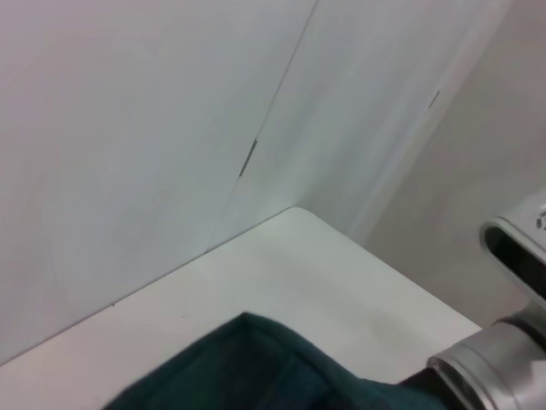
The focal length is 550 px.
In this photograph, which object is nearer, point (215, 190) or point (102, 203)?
point (102, 203)

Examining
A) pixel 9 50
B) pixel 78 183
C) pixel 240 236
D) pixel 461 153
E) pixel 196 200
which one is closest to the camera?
pixel 9 50

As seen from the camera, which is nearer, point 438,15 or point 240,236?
point 240,236

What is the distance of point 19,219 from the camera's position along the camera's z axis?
327 mm

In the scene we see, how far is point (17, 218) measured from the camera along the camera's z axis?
325mm

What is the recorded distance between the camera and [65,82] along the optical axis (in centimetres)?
29.2

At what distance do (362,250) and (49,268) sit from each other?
19.44 inches

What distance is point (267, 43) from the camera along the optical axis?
44.4cm

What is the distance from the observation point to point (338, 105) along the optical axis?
2.251 feet

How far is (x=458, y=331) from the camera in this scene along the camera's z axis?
0.72 m

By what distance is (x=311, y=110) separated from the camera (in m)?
0.62

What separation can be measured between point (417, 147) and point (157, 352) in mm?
1136

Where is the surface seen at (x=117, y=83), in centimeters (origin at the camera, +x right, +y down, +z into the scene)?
(-9.0, -7.0, 32.5)

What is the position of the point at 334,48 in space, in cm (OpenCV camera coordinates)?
(6.2, -15.8, 56.6)

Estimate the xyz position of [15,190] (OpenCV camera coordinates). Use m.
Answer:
(-0.142, -0.008, 0.309)

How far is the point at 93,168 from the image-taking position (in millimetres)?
356

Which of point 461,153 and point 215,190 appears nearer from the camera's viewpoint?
point 215,190

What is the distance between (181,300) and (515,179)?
1218 mm

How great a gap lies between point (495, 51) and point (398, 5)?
90.7cm

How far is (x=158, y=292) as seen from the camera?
543mm

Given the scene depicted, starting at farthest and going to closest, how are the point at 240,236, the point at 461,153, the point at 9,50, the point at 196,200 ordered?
the point at 461,153
the point at 240,236
the point at 196,200
the point at 9,50

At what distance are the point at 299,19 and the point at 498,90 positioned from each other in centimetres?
114.8

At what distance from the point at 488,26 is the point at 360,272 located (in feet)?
2.53
